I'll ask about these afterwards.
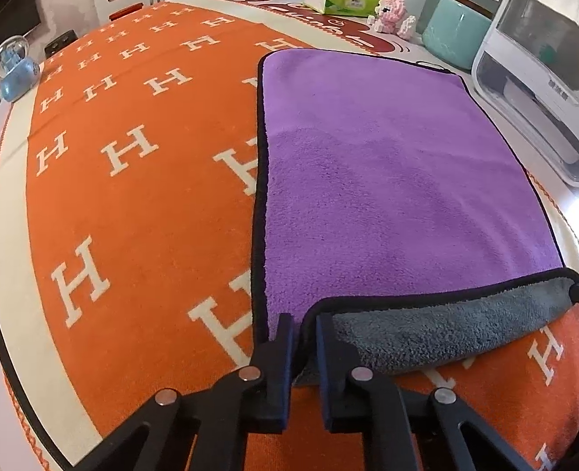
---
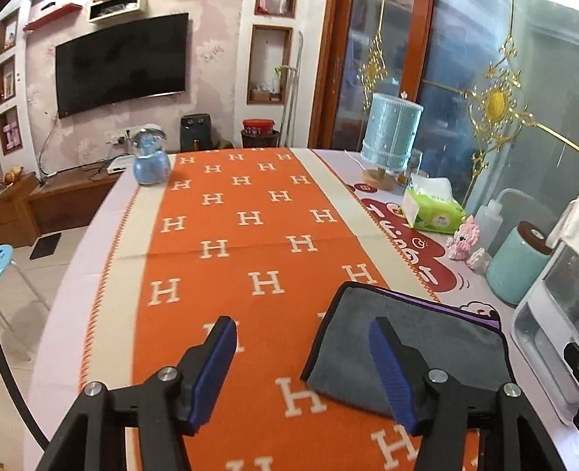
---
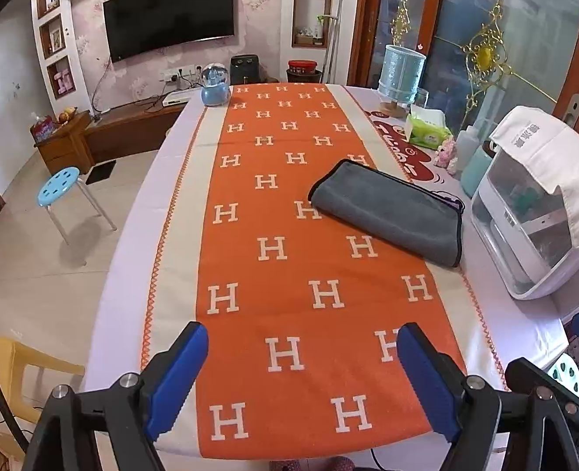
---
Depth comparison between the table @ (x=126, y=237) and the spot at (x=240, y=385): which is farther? The table @ (x=126, y=237)
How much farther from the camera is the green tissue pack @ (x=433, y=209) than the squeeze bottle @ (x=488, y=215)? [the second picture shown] Approx. 3.2 inches
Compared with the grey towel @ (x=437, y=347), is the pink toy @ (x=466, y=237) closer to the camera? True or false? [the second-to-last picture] False
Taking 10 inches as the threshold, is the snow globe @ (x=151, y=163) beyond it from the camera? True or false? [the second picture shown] True
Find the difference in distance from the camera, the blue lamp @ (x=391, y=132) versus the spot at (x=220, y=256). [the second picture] Approx. 6.9 inches
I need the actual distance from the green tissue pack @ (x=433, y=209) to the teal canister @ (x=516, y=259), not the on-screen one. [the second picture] Approx. 8.6 inches
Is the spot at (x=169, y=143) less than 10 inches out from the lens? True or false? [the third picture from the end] True
